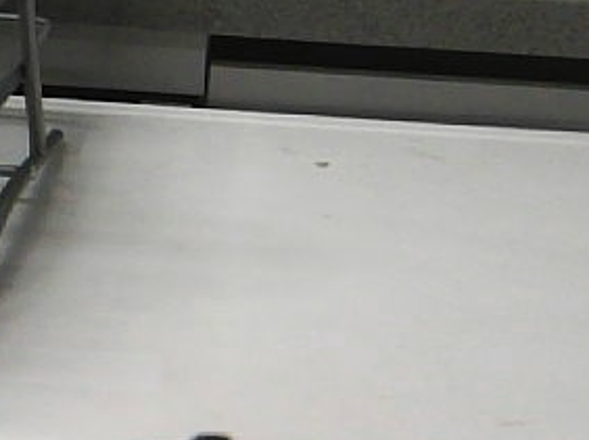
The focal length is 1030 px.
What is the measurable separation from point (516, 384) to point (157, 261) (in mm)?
191

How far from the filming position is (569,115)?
76.0cm

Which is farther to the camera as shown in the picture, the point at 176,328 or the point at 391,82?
the point at 391,82

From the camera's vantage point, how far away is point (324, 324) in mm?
501

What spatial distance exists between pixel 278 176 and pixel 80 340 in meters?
0.22

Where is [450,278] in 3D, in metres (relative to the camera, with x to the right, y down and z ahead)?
(0.081, 0.031, 0.556)

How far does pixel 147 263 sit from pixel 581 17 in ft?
1.19

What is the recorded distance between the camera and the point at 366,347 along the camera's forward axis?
48.7 centimetres

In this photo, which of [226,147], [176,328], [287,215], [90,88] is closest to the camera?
[176,328]

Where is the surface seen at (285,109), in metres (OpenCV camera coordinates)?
(-0.007, -0.081, 0.756)

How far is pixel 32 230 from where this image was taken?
0.56 metres

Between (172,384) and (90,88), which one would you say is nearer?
(172,384)

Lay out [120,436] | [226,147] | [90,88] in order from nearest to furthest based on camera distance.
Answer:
[120,436]
[226,147]
[90,88]

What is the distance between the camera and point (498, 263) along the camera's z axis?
576 mm

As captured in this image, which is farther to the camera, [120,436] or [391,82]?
[391,82]

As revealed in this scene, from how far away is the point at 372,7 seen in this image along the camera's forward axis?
718 mm

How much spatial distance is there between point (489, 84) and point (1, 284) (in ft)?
1.31

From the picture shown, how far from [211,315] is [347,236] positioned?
0.12 metres

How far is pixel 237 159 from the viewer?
670 millimetres

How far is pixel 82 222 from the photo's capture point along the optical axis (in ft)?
1.88

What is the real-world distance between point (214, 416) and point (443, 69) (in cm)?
40.3

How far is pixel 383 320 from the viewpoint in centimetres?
51.0

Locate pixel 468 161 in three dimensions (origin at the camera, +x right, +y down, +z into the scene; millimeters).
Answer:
(114, -38, 700)
